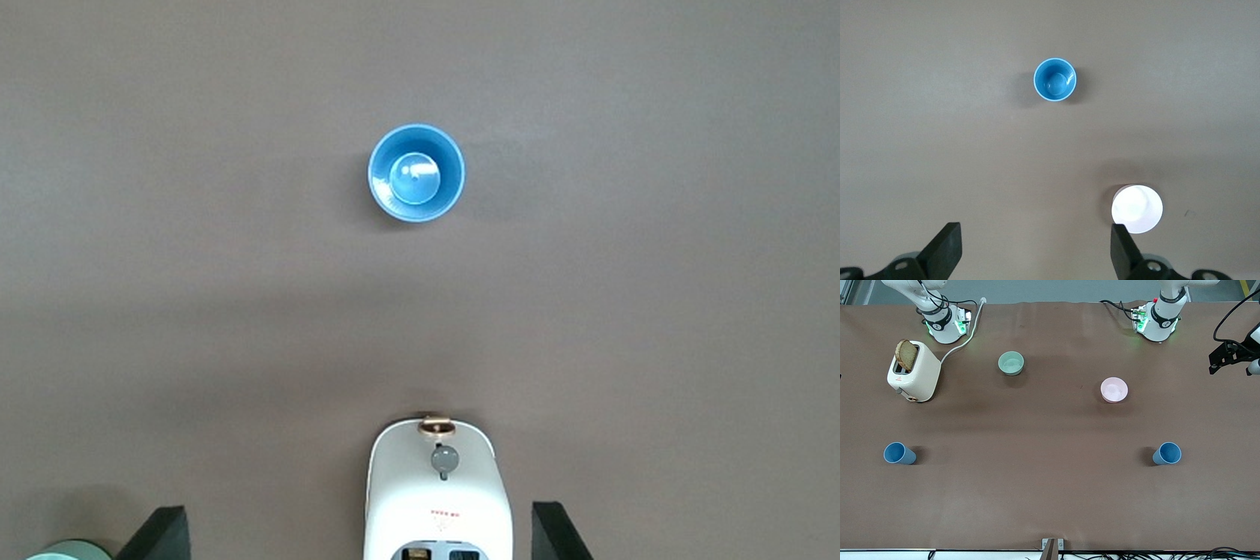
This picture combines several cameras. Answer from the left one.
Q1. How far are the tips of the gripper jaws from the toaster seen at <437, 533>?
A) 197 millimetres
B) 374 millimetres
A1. B) 374 millimetres

